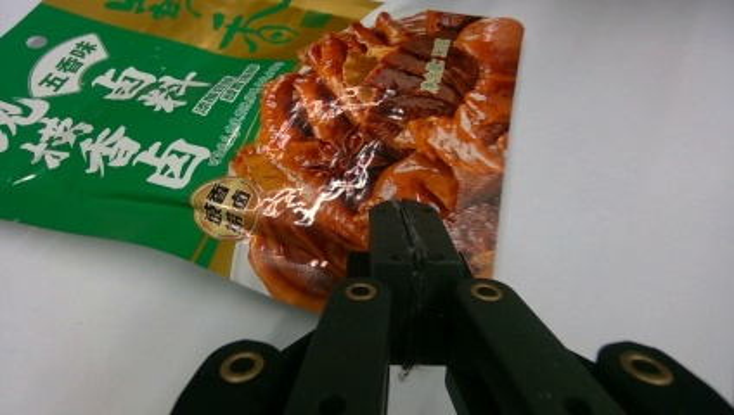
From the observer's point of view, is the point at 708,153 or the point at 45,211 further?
the point at 708,153

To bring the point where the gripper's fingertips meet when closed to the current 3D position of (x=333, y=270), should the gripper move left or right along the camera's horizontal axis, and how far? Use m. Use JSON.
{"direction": "left", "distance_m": 0.021}

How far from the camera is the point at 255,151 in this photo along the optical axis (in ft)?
0.474

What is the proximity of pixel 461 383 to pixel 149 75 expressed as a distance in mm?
178

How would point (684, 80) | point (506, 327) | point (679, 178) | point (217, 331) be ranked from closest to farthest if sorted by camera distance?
point (506, 327)
point (217, 331)
point (679, 178)
point (684, 80)

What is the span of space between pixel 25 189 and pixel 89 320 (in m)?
0.058

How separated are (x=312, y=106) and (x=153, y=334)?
102 mm

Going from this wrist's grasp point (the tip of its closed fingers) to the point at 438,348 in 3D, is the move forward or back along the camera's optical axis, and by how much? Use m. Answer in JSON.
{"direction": "back", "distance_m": 0.036}

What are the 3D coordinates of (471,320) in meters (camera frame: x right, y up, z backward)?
(0.018, -0.019, -0.064)

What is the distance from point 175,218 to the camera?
133 mm

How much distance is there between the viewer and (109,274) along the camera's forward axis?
0.134m

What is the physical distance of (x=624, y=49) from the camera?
18.8 centimetres

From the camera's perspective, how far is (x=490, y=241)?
131 mm

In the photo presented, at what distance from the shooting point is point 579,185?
5.97 inches

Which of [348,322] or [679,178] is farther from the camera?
[679,178]

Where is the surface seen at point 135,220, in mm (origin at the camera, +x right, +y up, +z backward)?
(-83, -5, -134)

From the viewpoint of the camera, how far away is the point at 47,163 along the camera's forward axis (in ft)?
0.477

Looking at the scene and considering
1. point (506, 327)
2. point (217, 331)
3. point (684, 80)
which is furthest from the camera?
point (684, 80)

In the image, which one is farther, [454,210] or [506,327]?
[454,210]

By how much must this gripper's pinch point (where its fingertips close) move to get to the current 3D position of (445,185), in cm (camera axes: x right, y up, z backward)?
(2.0, 1.6, -2.6)

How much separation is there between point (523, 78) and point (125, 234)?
0.181m

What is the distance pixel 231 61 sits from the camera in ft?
0.572

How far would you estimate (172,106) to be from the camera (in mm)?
157

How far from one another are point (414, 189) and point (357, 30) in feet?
0.321

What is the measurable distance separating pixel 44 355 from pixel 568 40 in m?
0.257

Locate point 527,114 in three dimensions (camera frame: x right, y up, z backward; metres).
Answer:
(0.072, 0.042, -0.168)

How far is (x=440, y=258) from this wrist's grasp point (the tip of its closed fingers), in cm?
3.7
